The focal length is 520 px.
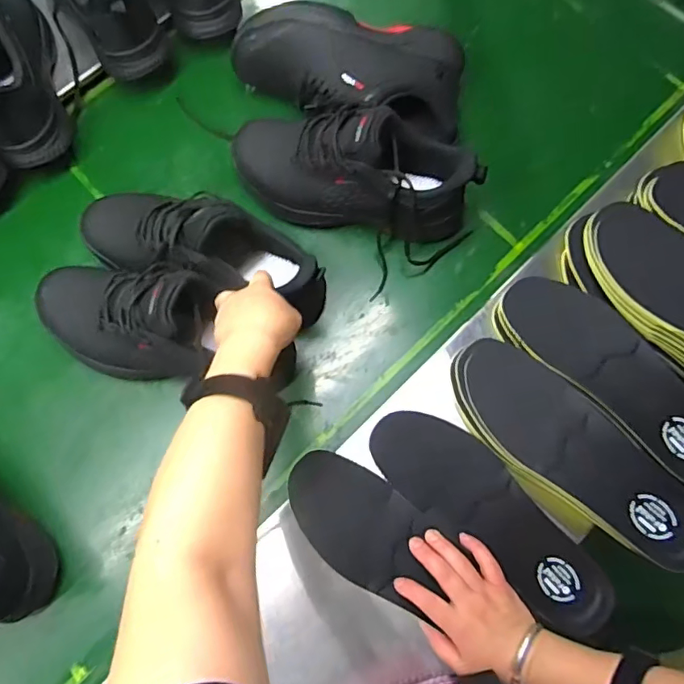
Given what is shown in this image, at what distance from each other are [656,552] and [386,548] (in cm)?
24.2

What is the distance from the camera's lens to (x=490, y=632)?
1.469 ft

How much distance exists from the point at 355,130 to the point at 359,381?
0.872ft

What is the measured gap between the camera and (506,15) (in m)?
0.72

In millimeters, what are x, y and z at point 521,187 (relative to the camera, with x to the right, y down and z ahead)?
(223, -192, 646)

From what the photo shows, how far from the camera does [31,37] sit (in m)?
0.60

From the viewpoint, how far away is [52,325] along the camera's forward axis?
535 mm

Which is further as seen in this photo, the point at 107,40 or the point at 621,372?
the point at 107,40

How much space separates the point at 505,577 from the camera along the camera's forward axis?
477mm

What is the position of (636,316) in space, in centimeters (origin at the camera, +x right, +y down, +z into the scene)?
(29.8, -2.6, 52.6)

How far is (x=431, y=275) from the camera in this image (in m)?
0.62

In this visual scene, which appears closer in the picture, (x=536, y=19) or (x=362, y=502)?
(x=362, y=502)

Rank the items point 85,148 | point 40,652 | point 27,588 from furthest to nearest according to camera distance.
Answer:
point 85,148, point 40,652, point 27,588

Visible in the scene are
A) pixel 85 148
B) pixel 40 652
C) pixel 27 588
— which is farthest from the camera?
pixel 85 148

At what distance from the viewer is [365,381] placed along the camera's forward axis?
582mm

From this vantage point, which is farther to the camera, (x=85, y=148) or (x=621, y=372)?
(x=85, y=148)

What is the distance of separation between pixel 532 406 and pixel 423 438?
113mm

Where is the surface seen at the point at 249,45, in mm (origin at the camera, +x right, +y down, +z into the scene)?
(-108, -347, 608)

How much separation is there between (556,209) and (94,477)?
2.048 ft

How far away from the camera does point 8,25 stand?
1.835 feet

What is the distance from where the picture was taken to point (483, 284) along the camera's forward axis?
0.62 metres

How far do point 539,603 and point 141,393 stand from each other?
18.36 inches

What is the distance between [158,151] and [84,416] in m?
0.34
